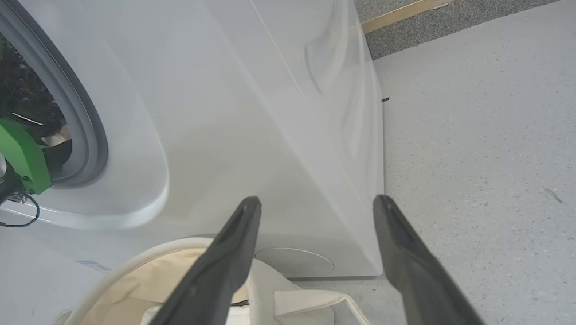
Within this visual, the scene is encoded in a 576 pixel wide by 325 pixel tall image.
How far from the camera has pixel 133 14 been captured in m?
0.159

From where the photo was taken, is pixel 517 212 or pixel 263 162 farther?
pixel 517 212

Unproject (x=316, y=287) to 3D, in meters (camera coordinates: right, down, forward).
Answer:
(0.046, 0.201, 0.453)

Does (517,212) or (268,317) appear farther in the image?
(517,212)

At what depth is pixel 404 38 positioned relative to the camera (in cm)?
74.3

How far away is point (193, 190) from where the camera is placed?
28.9 centimetres

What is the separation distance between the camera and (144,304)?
424 millimetres

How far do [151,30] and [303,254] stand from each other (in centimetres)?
29.6

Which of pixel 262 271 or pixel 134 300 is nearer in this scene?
pixel 262 271

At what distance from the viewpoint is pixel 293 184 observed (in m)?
0.251

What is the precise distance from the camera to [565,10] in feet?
1.938

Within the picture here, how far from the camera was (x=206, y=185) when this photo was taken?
0.912 ft

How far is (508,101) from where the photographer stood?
0.510 meters

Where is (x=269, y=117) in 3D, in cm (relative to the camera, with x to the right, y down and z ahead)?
(-1.3, -3.1, 19.9)

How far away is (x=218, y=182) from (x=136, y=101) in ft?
0.312

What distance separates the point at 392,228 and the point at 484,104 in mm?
594

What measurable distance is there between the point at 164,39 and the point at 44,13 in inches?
3.74

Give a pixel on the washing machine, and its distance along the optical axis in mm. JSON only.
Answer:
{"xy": [238, 101], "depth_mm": 192}
